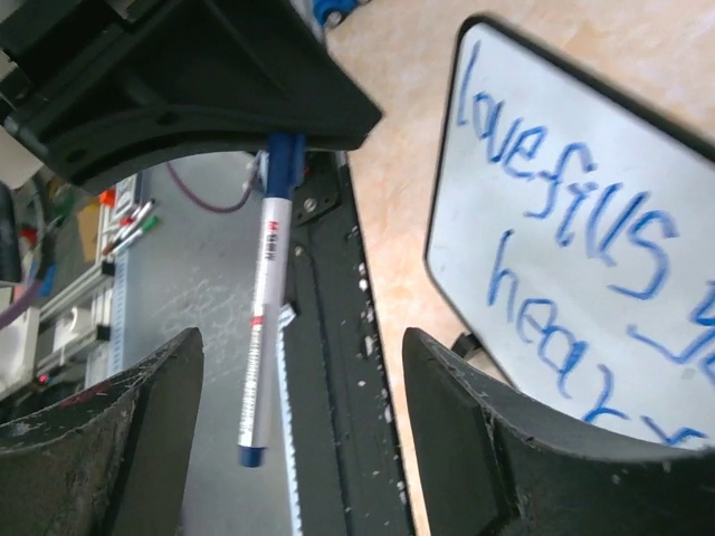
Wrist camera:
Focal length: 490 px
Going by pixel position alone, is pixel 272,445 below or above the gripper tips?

below

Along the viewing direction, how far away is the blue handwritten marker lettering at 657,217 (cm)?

18.9 cm

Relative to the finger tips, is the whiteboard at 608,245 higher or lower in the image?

higher

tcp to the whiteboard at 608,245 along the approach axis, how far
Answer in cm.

6.8 cm

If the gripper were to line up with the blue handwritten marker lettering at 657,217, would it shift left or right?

right

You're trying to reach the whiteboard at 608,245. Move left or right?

right

